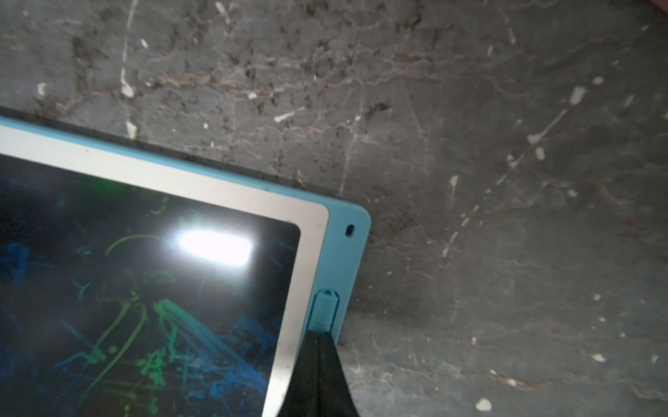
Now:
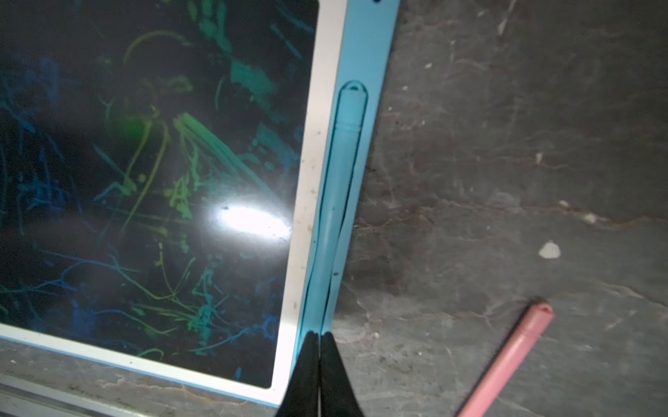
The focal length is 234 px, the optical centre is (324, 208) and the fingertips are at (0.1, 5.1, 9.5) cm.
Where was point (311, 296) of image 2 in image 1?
out of view
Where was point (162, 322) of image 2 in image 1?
out of view
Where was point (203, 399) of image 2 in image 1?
out of view
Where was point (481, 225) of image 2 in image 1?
[431, 386]
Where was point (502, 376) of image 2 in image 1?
out of view
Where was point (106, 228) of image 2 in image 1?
[64, 392]
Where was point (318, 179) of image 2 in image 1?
[293, 357]
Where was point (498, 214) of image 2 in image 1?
[444, 379]
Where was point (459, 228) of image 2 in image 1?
[413, 389]
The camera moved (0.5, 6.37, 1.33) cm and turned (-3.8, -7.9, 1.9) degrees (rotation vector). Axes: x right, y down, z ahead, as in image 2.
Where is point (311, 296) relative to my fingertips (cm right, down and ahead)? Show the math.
Same point in image 1: out of view, so can't triangulate
Depth ≈ 10.9 cm
Right of the camera ≈ -0.6 cm
Down from the camera ≈ 3.8 cm
Offset = (right, down, depth) - fingertips = (-0.6, 3.8, 10.9) - (0.1, 5.1, 9.5) = (-0.7, -1.3, 1.4) cm
Would closing now pinch that exact spot? no
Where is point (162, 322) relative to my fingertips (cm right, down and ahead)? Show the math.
Same point in image 1: out of view, so can't triangulate
Depth ≈ 12.4 cm
Right of the camera ≈ -8.6 cm
Down from the camera ≈ 5.6 cm
Offset = (right, down, depth) - fingertips = (-8.6, 5.6, 12.4) - (0.1, 5.1, 9.5) = (-8.7, 0.5, 2.9) cm
Would closing now pinch that exact spot? no
